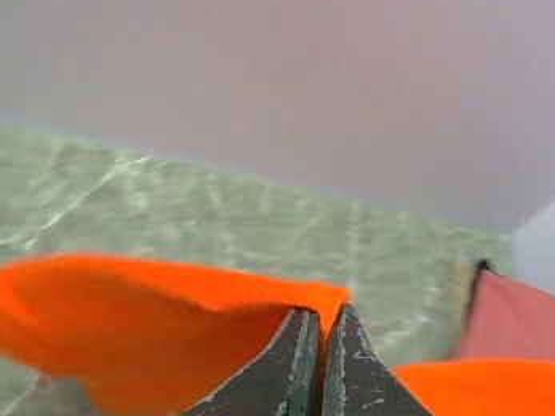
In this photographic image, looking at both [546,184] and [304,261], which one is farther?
[546,184]

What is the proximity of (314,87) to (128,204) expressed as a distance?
264mm

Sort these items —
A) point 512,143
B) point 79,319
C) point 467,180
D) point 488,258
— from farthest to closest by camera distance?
point 488,258 > point 467,180 > point 512,143 > point 79,319

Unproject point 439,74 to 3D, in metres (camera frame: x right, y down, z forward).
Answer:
(0.202, -0.166, 0.770)

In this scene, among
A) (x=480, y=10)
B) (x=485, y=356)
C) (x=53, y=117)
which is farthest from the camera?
(x=485, y=356)

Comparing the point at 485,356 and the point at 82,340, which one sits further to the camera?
the point at 485,356

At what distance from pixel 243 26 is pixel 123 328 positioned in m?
0.550

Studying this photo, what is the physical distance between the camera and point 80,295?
0.183 meters

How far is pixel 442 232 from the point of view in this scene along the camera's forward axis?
103.8 cm

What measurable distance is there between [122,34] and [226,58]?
111 mm

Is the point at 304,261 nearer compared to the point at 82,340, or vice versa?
the point at 82,340

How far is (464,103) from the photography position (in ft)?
2.683

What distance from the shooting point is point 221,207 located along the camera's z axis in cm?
84.3

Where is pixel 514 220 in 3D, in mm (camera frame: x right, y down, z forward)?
(428, 21, 1091)

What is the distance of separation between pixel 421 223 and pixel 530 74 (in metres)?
0.323

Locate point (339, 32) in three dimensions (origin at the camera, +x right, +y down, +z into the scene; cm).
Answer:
(7.1, -19.4, 70.2)

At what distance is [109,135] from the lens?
2.629ft

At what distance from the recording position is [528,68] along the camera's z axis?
773 mm

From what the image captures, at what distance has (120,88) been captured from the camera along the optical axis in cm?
74.2

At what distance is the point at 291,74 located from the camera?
2.458 feet

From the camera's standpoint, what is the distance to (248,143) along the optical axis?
0.843 meters

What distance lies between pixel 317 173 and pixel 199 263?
0.766 ft
